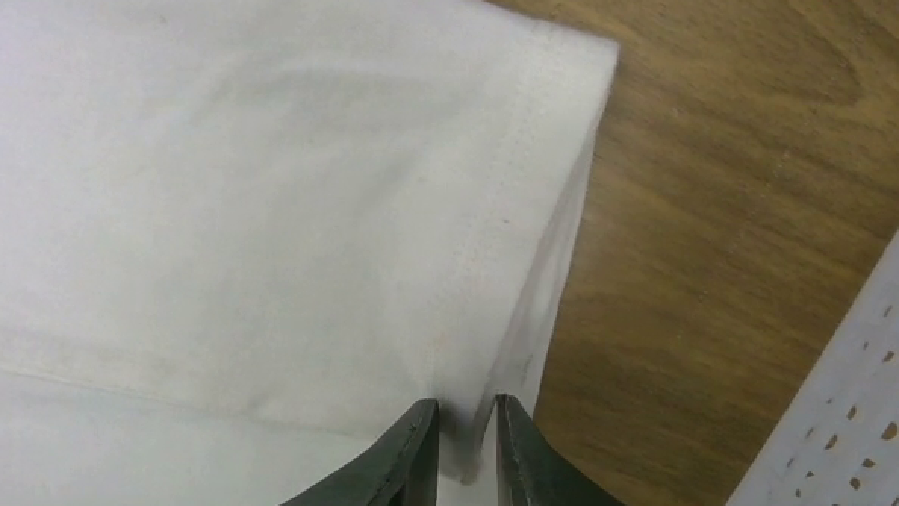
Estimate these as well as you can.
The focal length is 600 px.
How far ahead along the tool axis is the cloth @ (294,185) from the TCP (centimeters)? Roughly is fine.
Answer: 3
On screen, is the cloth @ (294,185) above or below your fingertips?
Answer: above
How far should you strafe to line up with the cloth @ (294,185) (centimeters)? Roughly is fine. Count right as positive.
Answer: -4
